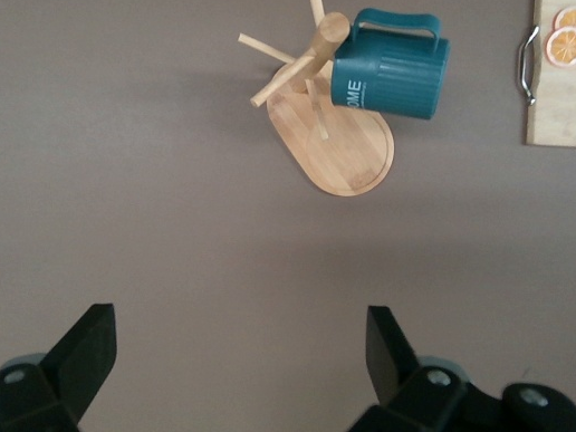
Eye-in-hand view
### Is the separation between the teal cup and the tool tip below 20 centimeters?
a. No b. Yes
a

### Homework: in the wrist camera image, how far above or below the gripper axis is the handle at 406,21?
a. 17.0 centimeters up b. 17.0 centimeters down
a

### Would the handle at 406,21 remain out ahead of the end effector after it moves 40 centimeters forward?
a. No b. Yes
a

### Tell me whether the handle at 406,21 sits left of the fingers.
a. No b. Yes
a

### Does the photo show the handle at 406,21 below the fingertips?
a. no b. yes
a

